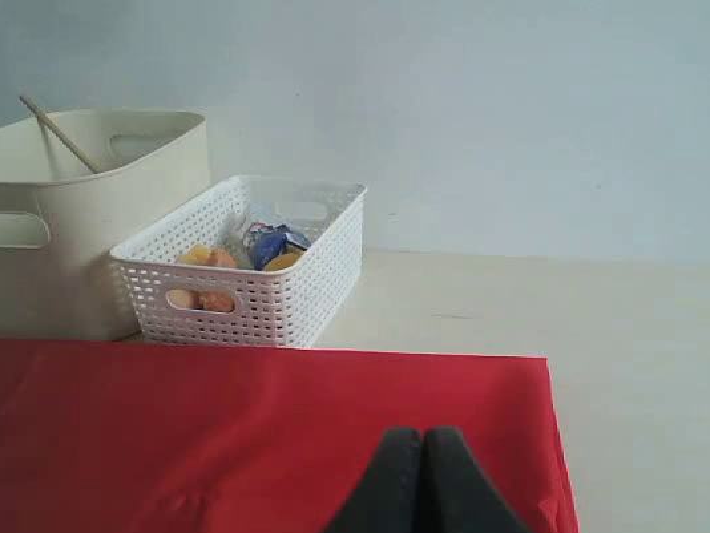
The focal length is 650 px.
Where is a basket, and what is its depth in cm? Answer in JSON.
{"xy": [285, 306], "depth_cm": 48.1}
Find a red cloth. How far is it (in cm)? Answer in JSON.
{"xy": [168, 475], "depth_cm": 39.4}
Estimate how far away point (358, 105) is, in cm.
63.9
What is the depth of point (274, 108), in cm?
65.6
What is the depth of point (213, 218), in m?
0.62
